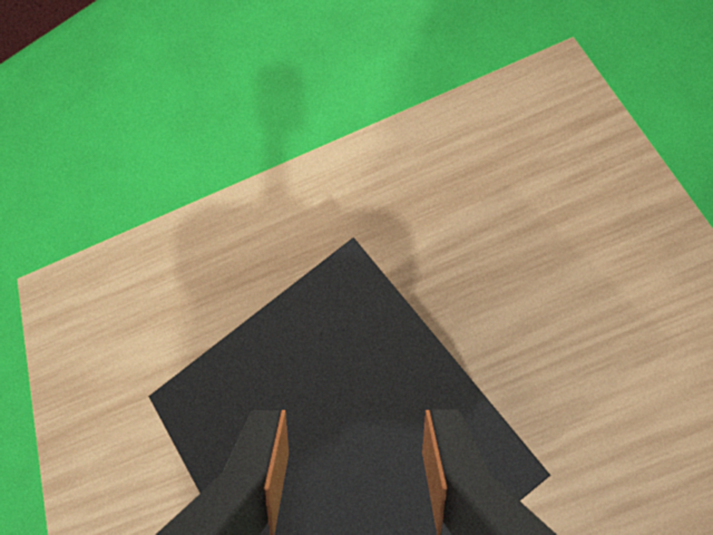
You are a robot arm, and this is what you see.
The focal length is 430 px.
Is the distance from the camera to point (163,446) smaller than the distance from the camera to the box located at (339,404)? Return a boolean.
false

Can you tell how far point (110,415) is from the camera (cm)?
27.8 centimeters

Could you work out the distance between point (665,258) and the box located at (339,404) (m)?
0.211 meters

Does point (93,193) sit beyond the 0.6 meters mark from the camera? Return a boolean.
false

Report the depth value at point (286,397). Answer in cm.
17.4 centimeters

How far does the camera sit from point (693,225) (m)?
0.253 meters

